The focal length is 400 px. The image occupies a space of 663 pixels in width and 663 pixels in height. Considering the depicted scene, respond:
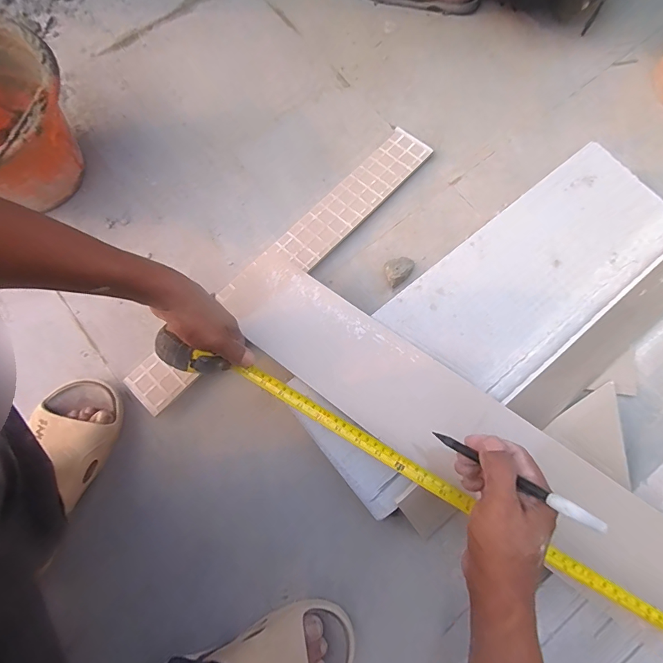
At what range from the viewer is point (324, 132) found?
0.688 m

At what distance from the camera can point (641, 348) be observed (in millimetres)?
593

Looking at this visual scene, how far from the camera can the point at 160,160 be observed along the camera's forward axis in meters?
0.670

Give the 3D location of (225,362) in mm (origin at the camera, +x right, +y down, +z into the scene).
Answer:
(-118, 34, 442)

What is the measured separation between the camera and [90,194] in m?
0.644

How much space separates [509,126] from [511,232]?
0.263 meters

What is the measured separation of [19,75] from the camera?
607 mm

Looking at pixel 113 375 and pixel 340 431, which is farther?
pixel 113 375

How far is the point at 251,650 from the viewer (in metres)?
0.448

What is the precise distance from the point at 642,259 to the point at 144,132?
793mm

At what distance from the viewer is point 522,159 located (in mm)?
669

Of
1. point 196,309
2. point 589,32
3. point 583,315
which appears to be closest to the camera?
point 196,309

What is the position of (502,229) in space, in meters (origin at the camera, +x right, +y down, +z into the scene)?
(0.237, -0.142, 0.555)

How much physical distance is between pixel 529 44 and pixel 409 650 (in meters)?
0.999

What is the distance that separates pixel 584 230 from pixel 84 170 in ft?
2.525

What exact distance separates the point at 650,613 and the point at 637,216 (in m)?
0.487

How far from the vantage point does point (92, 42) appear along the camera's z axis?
71.5 cm

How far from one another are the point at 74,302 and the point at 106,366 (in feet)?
0.366

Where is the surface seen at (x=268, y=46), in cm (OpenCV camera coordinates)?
(-11.4, -51.4, 72.0)

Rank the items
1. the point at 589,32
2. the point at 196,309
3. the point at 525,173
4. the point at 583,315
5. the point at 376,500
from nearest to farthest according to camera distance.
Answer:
1. the point at 196,309
2. the point at 376,500
3. the point at 583,315
4. the point at 525,173
5. the point at 589,32

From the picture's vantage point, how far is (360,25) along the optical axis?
0.750 m

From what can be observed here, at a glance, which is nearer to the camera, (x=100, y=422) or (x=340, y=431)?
(x=340, y=431)

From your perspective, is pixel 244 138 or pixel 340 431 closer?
pixel 340 431
